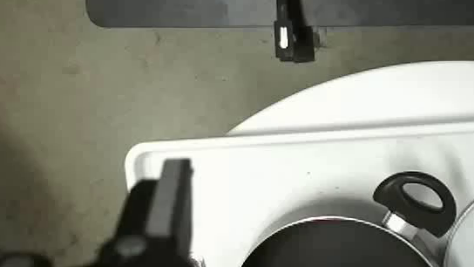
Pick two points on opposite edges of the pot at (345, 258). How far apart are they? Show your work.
True span ≈ 23.0 cm
Opposite edges: (253, 249), (444, 249)
Apparent span = 444 − 253 = 191 px
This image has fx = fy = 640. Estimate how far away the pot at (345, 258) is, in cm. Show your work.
Depth = focal length × true span / apparent span = 640 × 23.0 / 191 = 77.1 cm
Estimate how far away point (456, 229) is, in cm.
75.2
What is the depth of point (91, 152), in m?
1.895
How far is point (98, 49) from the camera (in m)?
1.840
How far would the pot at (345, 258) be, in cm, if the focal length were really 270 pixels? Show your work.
Depth = focal length × true span / apparent span = 270 × 23.0 / 191 = 32.5 cm
